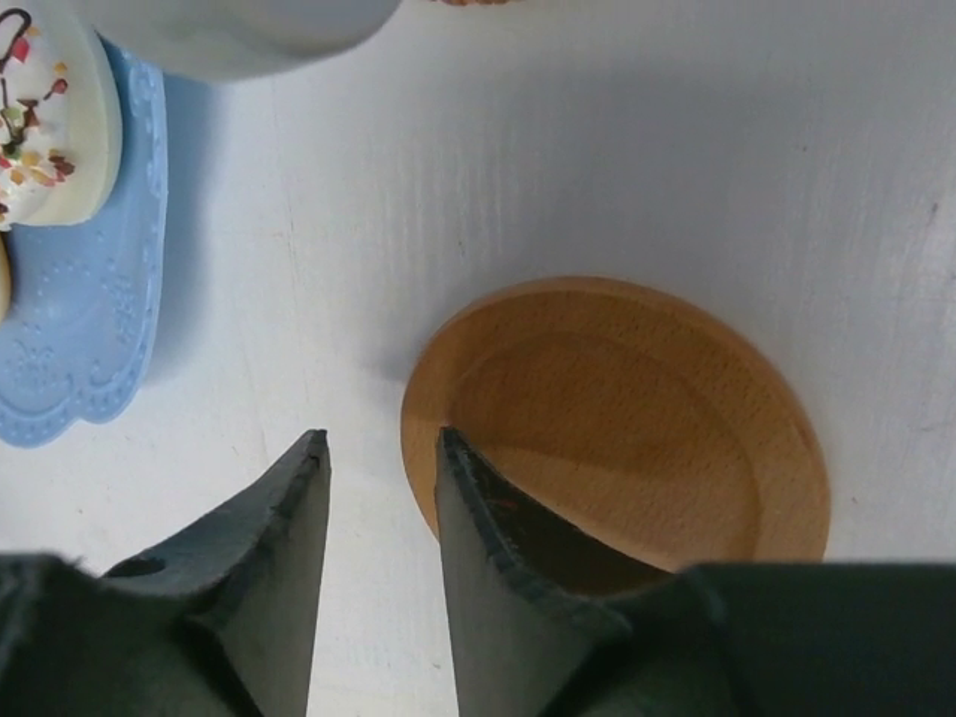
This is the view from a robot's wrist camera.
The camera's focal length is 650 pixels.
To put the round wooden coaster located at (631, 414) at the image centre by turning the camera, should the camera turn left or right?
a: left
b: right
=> b
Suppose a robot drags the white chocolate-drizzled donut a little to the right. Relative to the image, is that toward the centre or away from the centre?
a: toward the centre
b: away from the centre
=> a
